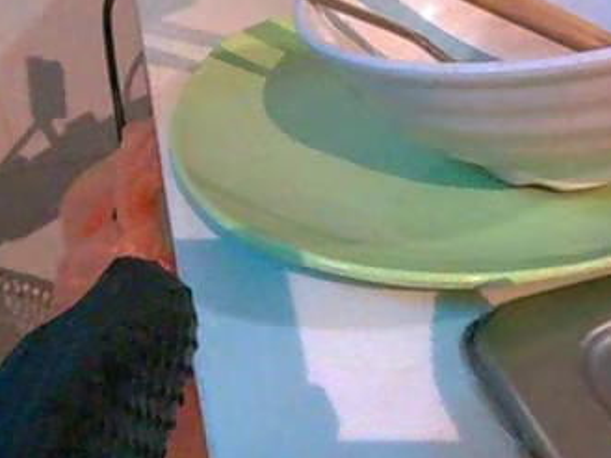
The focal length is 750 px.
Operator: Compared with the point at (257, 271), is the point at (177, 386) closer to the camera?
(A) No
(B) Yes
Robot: B
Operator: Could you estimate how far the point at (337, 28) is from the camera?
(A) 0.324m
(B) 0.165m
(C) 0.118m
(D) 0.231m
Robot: D
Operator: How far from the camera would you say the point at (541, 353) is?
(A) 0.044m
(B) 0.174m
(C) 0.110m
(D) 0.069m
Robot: B
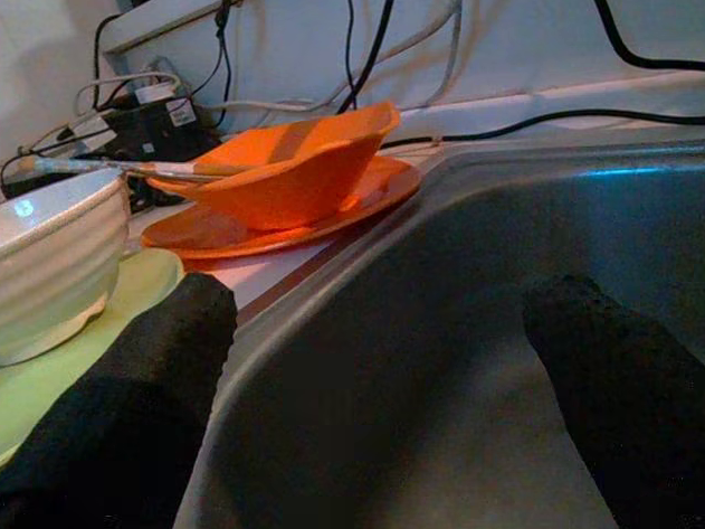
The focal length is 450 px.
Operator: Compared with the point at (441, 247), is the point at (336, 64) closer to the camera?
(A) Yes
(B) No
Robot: B
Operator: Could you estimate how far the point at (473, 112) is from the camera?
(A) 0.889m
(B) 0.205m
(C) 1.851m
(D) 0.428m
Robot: D
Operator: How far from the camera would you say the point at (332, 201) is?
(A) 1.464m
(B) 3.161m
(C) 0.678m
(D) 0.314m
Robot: D
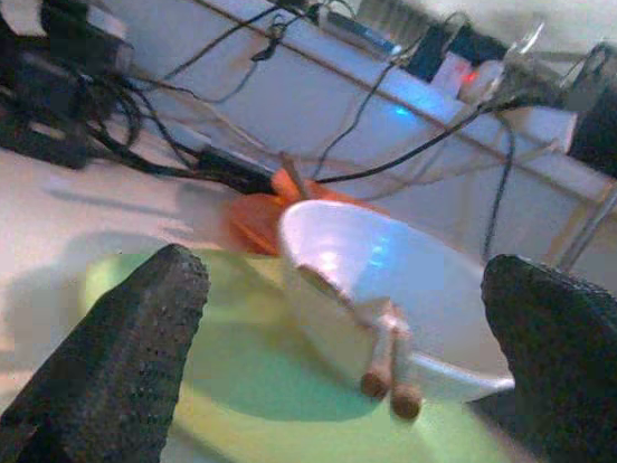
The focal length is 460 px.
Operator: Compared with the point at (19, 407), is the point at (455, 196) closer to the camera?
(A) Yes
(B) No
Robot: B
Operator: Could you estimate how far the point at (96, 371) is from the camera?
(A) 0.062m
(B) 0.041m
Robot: A
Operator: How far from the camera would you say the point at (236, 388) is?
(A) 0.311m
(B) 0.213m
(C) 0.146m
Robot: B
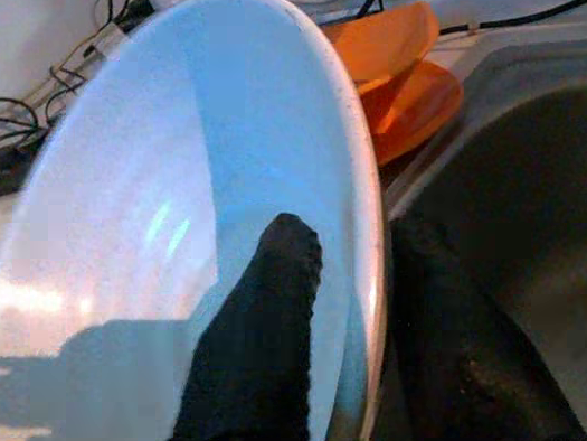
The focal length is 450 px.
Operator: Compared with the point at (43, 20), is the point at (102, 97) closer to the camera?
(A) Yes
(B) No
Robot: A
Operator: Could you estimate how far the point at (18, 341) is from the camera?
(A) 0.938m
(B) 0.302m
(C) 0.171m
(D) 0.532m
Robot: C
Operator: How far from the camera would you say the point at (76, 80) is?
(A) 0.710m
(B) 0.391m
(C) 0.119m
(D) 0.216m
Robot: A
